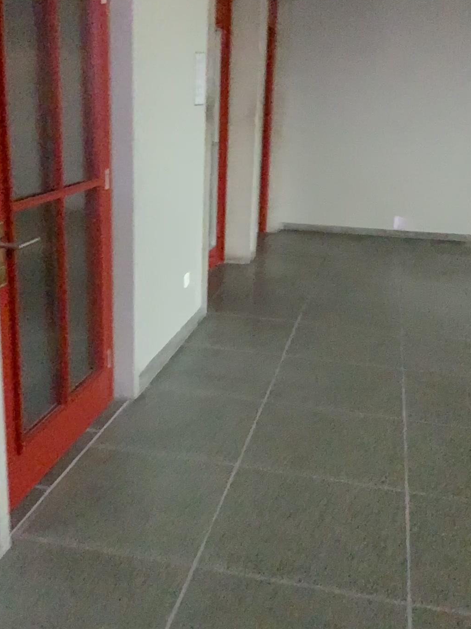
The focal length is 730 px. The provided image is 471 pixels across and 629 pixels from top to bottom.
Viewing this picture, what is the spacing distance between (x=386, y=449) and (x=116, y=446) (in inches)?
46.6

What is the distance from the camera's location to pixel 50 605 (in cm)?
223

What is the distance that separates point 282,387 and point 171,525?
4.53 feet

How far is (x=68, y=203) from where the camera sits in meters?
3.07

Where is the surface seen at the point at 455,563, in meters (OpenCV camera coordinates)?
(0.74, 0.83, 2.51)

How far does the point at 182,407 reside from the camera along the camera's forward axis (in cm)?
360

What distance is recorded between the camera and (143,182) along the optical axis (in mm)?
3639

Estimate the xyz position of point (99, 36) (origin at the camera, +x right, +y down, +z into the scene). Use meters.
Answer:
(-0.58, -1.17, 3.04)

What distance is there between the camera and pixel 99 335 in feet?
11.3

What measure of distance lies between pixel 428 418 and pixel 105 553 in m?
1.78

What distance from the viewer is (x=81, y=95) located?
10.1 ft

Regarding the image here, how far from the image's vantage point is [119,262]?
11.3 ft

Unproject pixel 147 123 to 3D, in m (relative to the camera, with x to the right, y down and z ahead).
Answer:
(-0.44, -0.96, 3.65)

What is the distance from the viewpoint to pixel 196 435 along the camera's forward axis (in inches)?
131

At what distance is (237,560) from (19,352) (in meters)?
1.10

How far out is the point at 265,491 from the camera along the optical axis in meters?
2.89

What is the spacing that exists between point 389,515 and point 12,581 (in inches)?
53.1
